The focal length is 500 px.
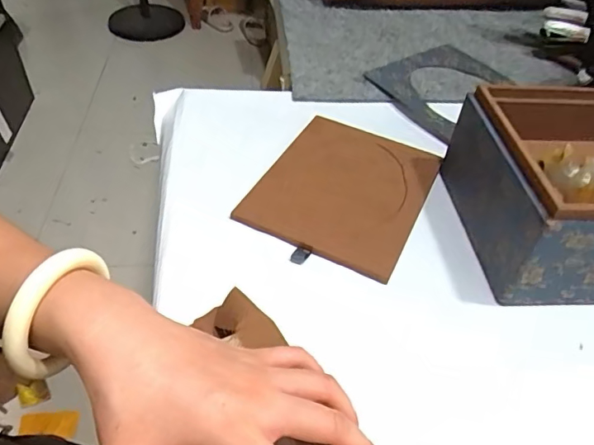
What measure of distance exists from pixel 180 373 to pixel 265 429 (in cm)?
5.3

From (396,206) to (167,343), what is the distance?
0.886 feet

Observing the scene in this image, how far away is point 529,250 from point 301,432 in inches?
8.35

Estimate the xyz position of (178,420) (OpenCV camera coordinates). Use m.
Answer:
(-0.059, 0.098, 0.245)

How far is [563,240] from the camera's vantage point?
35.6 cm

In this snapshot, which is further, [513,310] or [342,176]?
[342,176]

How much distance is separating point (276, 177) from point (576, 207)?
26.3cm

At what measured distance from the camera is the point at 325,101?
2.022ft

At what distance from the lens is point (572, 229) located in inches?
13.81

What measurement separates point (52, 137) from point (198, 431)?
1909 mm

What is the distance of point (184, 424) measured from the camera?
9.63 inches

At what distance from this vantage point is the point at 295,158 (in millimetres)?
523

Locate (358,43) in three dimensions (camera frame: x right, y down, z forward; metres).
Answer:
(0.084, -0.248, 0.694)

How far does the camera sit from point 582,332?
396 millimetres

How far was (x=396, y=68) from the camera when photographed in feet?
2.146

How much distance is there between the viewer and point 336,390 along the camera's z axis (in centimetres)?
29.9

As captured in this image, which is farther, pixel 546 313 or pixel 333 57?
pixel 333 57

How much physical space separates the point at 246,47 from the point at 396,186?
2.145 meters

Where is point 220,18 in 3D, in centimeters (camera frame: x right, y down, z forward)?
(-37.6, -99.3, 242.2)

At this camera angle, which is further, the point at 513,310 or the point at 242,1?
the point at 242,1

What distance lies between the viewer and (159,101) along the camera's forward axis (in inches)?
23.21

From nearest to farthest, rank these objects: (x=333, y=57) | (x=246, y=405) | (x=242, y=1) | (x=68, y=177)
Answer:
(x=246, y=405), (x=333, y=57), (x=68, y=177), (x=242, y=1)

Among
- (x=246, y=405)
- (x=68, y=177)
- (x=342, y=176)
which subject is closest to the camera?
(x=246, y=405)
